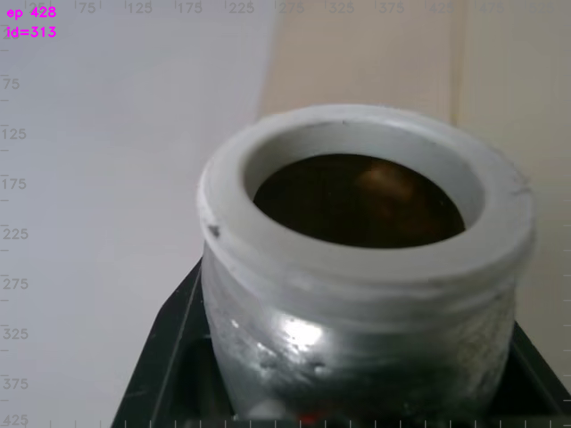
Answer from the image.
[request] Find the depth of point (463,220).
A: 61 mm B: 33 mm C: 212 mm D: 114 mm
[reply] A
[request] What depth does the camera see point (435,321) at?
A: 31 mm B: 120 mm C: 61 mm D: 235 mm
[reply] C
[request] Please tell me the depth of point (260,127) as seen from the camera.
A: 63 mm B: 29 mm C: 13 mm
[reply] A
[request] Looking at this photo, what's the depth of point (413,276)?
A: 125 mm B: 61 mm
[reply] B
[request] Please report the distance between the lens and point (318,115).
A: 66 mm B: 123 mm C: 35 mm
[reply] A
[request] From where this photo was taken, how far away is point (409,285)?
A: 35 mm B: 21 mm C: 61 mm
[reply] C
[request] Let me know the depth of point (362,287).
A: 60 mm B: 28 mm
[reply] A
